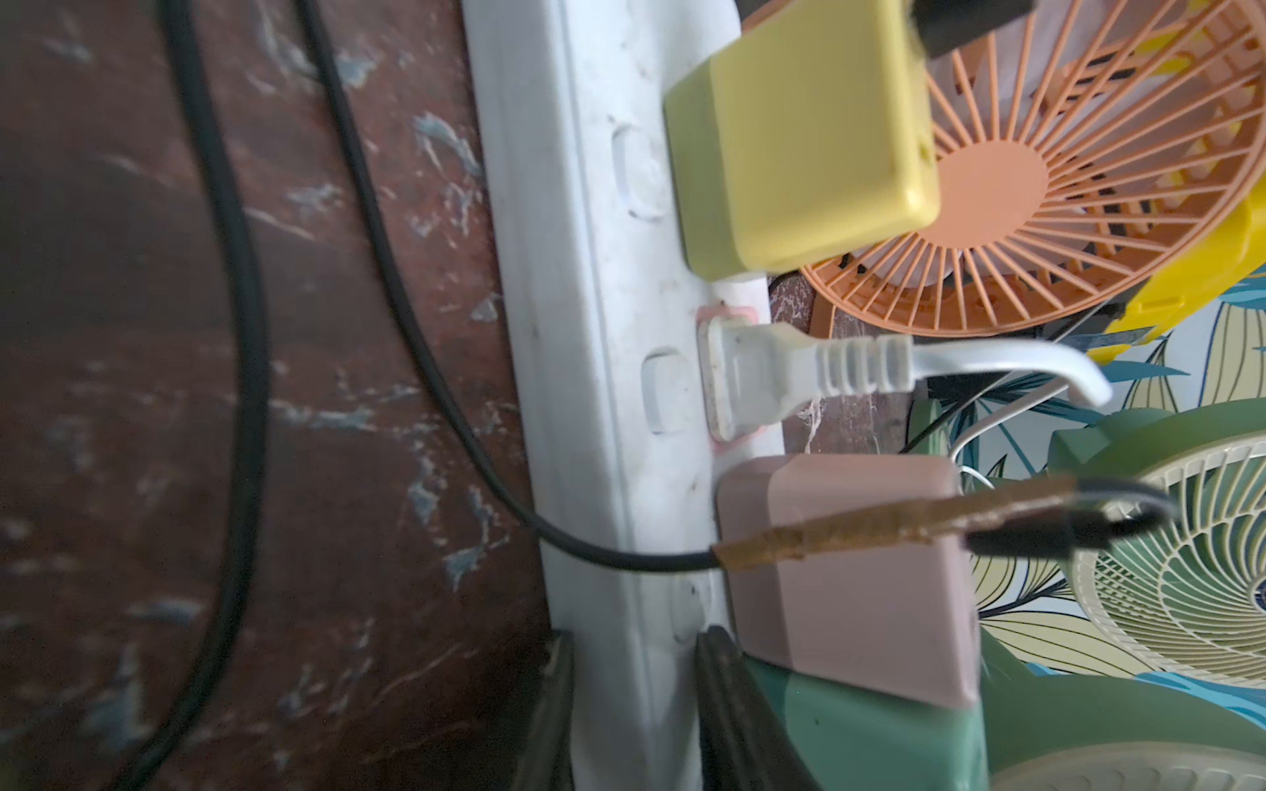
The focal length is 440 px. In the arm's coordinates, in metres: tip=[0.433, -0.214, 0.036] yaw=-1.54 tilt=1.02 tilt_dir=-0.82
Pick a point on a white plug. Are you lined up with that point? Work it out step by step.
White plug: pixel (771, 369)
Where the gripper would land, going straight down: (631, 644)
Error right in the image ≈ 0.014 m
Error up in the image ≈ 0.055 m
Image right, in the arm's axes = (cos(yaw), sin(yaw)) = (cos(-1.54), sin(-1.54)) = (0.031, -1.000)
Image up, in the arm's axes = (-sin(yaw), cos(yaw)) = (1.000, 0.031)
Move = error right × image right + error up × image up = 0.014 × (0.031, -1.000) + 0.055 × (1.000, 0.031) = (0.055, -0.012) m
New position = tip + move = (0.433, -0.214) + (0.055, -0.012) = (0.488, -0.226) m
Distance to move = √(0.055² + (-0.012)²) = 0.056 m
Lined up (within 0.02 m)? 0.056 ≥ 0.02, so no
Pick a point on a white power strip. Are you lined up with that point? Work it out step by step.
White power strip: pixel (573, 64)
Where the gripper would land, going straight down: (631, 644)
Error right in the image ≈ -0.029 m
Error up in the image ≈ 0.103 m
Image right, in the arm's axes = (cos(yaw), sin(yaw)) = (cos(-1.54), sin(-1.54)) = (0.031, -1.000)
Image up, in the arm's axes = (-sin(yaw), cos(yaw)) = (1.000, 0.031)
Move = error right × image right + error up × image up = -0.029 × (0.031, -1.000) + 0.103 × (1.000, 0.031) = (0.102, 0.032) m
New position = tip + move = (0.433, -0.214) + (0.102, 0.032) = (0.535, -0.182) m
Distance to move = √(0.102² + 0.032²) = 0.107 m
Lined up (within 0.02 m)? 0.107 ≥ 0.02, so no
